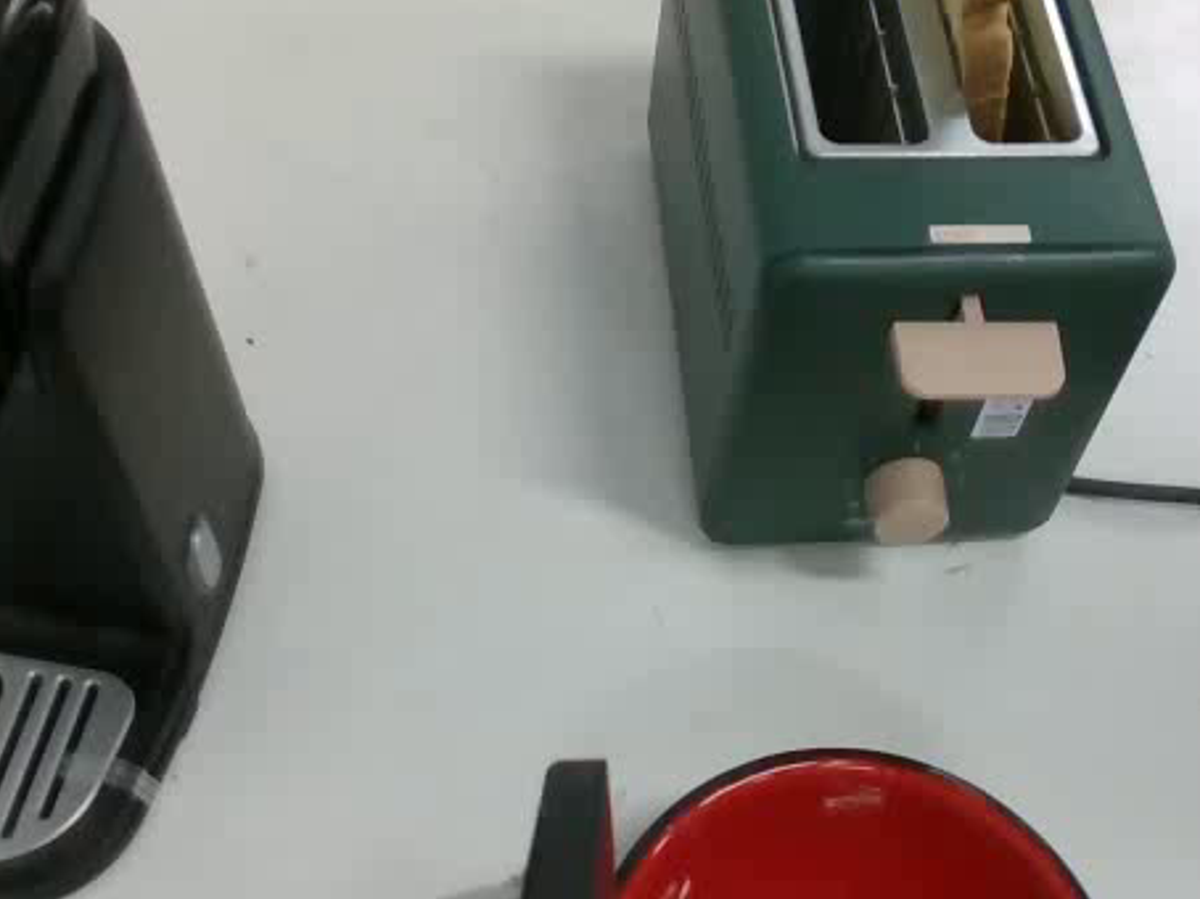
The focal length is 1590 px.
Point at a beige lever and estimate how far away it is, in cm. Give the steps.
Location: (974, 360)
Edges: (892, 349), (1061, 349)
Apparent span = 1061 - 892 = 169 px
Actual span: about 5.1 cm
Distance = focal length * actual span / apparent span = 1590 * 5.1 / 169 = 48.0 cm
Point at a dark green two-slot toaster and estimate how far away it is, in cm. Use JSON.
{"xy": [915, 302], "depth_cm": 47.1}
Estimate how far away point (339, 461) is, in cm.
59.3
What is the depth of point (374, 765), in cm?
53.5
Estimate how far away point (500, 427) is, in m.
0.609
